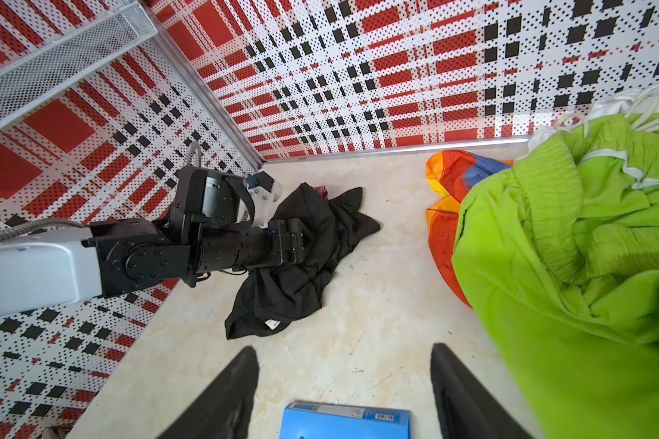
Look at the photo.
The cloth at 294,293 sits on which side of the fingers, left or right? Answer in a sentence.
Relative to the end effector, the cloth at 294,293 falls on the left.

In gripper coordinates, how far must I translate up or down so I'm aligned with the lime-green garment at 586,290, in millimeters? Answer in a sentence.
The up/down offset of the lime-green garment at 586,290 from the tool axis, in the gripper's own frame, is 49 mm down.

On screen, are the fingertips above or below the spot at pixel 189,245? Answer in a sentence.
The fingertips appear below the spot at pixel 189,245 in the picture.

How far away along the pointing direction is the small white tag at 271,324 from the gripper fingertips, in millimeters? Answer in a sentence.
The gripper's remaining advance to be level with the small white tag at 271,324 is 231 mm.

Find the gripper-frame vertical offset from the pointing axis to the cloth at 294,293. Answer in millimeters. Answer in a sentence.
The gripper's vertical error to the cloth at 294,293, expressed in its own frame, is 190 mm down.

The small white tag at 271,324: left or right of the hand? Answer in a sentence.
Relative to my fingers, the small white tag at 271,324 is on my left.

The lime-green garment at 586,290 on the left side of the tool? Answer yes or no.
no

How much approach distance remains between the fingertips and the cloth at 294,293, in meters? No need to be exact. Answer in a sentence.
Measured along the approach axis, the fingertips are short of the cloth at 294,293 by 0.24 m.

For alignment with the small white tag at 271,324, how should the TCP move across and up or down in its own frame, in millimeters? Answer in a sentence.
Aligning the claw with the small white tag at 271,324 in the end effector's frame takes 119 mm left and 239 mm down.

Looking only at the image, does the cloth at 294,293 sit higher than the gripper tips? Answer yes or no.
Yes.

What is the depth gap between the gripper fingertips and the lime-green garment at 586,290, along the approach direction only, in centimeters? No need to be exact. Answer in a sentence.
The forward offset of the lime-green garment at 586,290 from the gripper's fingertips along the gripper's pointing direction is 9 cm.

